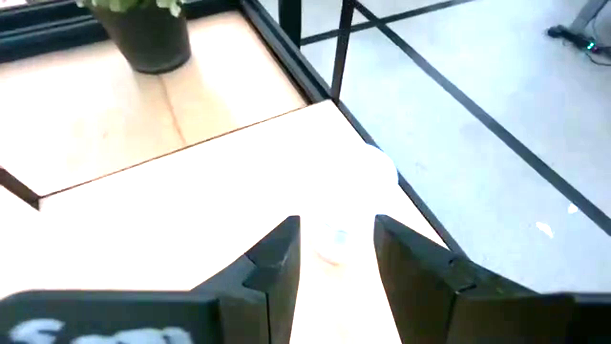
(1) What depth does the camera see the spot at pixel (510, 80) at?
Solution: The camera sees the spot at pixel (510, 80) at a depth of 162.1 cm.
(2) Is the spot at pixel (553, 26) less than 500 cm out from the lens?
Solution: Yep
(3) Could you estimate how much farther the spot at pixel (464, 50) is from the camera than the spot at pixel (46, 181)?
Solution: Along the optical axis, the spot at pixel (464, 50) is offset behind the spot at pixel (46, 181) by 152.6 cm.
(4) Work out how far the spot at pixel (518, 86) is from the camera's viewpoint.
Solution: The distance between the lens and the spot at pixel (518, 86) is 159.7 cm.
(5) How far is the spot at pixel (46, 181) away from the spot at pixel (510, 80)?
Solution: Taking depth into account, the spot at pixel (46, 181) and the spot at pixel (510, 80) are 195.0 cm apart.
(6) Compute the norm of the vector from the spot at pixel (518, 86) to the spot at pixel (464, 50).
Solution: The straight-line distance between the spot at pixel (518, 86) and the spot at pixel (464, 50) is 36.5 cm.
